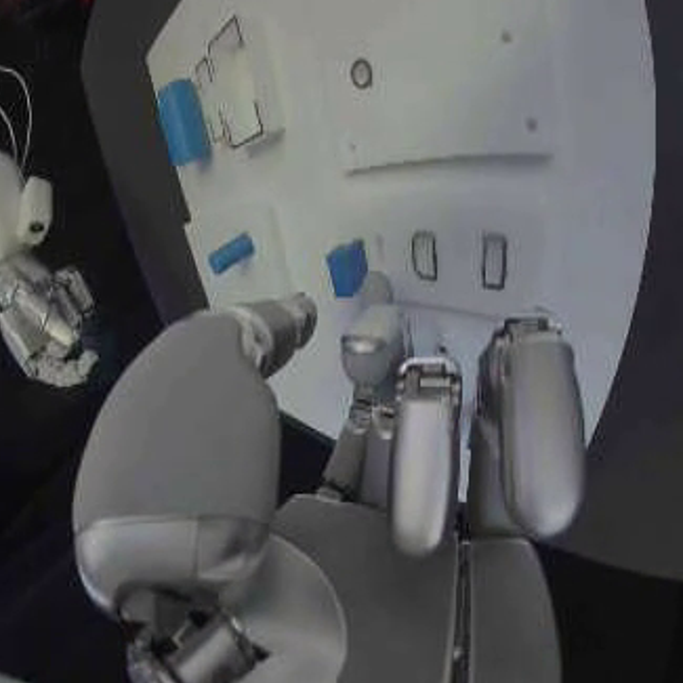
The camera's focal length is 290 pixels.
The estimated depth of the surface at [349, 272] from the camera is 15.6 cm.
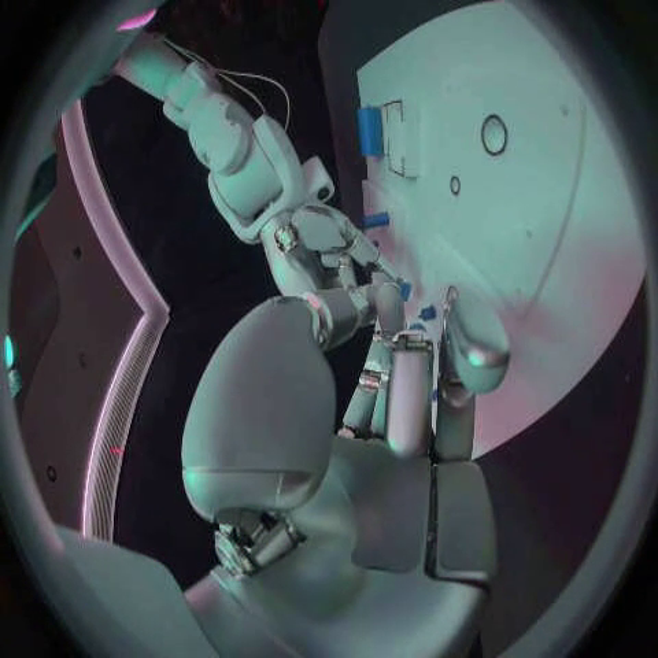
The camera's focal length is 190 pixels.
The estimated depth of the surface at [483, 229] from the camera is 9.8 cm.
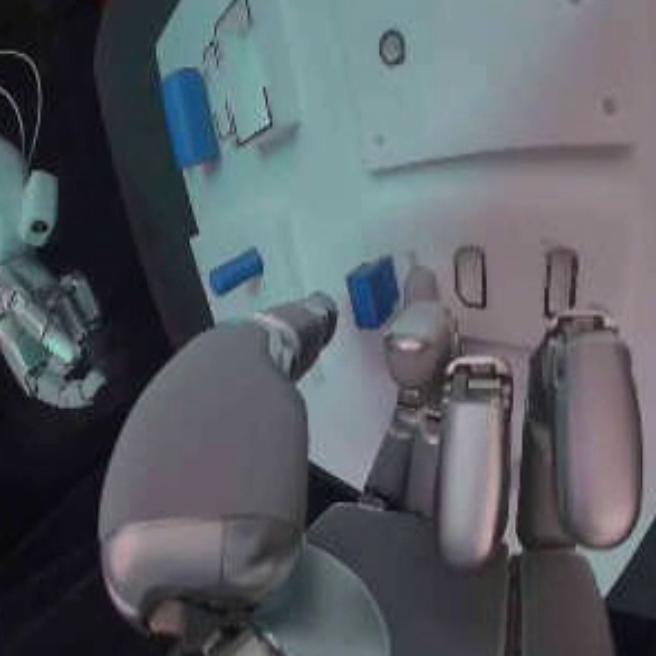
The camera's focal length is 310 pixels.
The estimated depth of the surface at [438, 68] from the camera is 9.6 cm.
